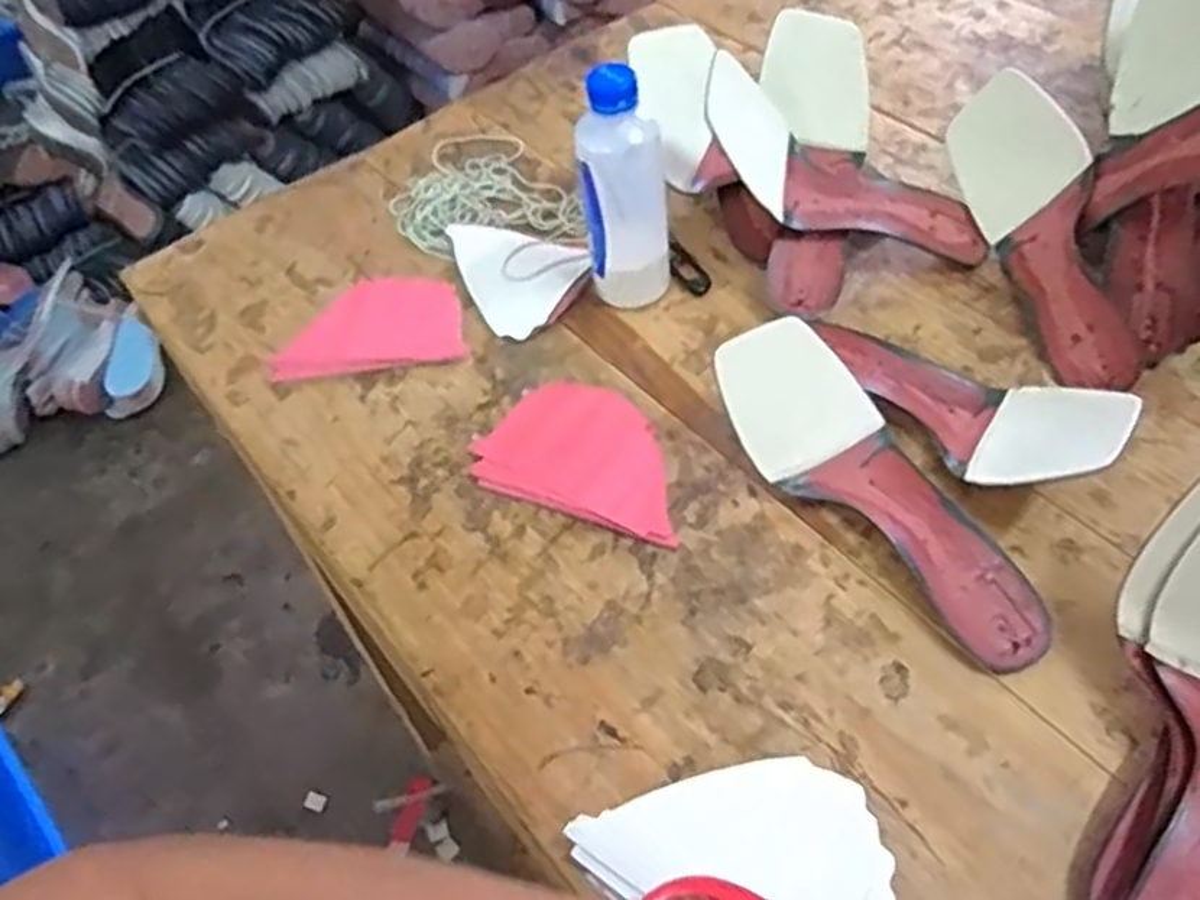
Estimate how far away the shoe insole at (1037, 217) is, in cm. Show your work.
Endpoints: (982, 86), (1132, 385)
True size ≈ 23.4 cm
Size in the image = √((1132 − 982)² + (385 − 86)²) = 335 px
Focal length ≈ 940 px
Distance = focal length × true size ÷ size in the image = 940 × 23.4 ÷ 335 = 65.7 cm
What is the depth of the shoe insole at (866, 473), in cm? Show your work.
Endpoints: (733, 338), (1019, 671)
True size ≈ 26.1 cm
Size in the image = √((1019 − 733)² + (671 − 338)²) = 439 px
Distance = focal length × true size ÷ size in the image = 940 × 26.1 ÷ 439 = 55.9 cm
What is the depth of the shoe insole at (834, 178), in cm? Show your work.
Endpoints: (707, 89), (978, 264)
True size ≈ 23.9 cm
Size in the image = √((978 − 707)² + (264 − 89)²) = 323 px
Distance = focal length × true size ÷ size in the image = 940 × 23.9 ÷ 323 = 69.6 cm
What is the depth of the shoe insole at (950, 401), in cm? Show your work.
Endpoints: (809, 324), (1142, 403)
True size ≈ 21.6 cm
Size in the image = √((1142 − 809)² + (403 − 324)²) = 342 px
Distance = focal length × true size ÷ size in the image = 940 × 21.6 ÷ 342 = 59.4 cm
